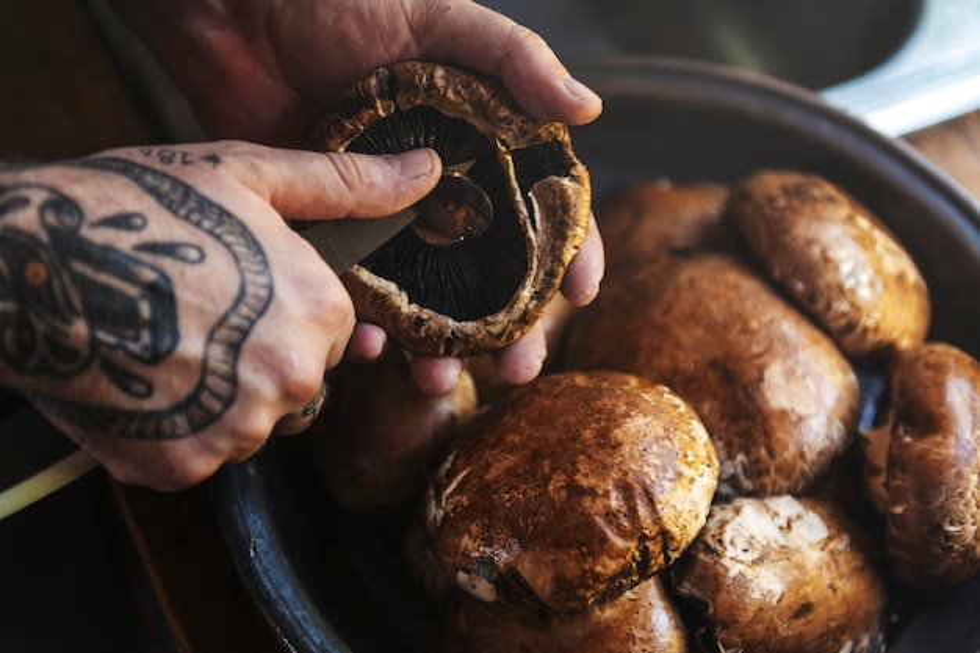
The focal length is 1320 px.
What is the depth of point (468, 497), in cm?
40.1
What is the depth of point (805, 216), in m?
0.475
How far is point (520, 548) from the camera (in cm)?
38.7
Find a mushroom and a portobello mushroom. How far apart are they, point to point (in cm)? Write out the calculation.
Mushroom: pixel (728, 367), depth ~ 45.0 cm
Portobello mushroom: pixel (468, 212), depth ~ 41.8 cm
Gap across the image ~ 10.1 cm
Depth gap = 45.0 - 41.8 = 3.2 cm
Distance = sqrt(gap across the image**2 + depth gap**2) = sqrt(10.1**2 + 3.2**2) = 10.6 cm
